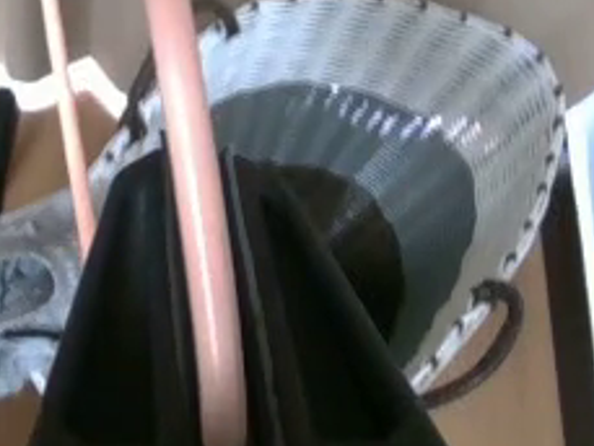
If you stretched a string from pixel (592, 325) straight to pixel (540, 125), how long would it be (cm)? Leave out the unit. 41.5
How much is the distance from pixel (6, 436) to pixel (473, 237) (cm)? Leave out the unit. 56.7
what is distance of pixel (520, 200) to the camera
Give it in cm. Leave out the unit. 80.9
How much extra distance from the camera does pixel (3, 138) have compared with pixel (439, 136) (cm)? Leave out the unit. 14.9
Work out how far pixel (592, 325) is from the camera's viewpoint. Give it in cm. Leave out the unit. 115.4
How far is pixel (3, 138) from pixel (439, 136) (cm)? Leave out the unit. 54.5
